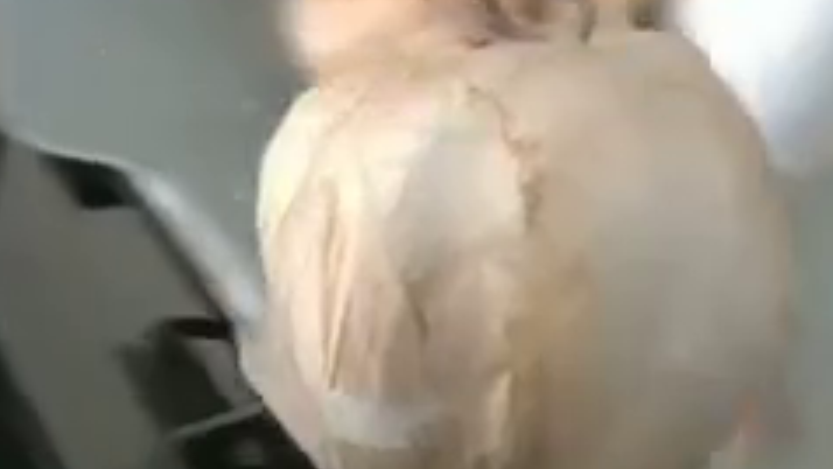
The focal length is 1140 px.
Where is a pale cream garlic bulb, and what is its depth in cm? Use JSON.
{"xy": [519, 348], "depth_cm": 7.8}
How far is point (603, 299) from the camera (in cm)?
7.9
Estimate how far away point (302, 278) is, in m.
0.086
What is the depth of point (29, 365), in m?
2.372
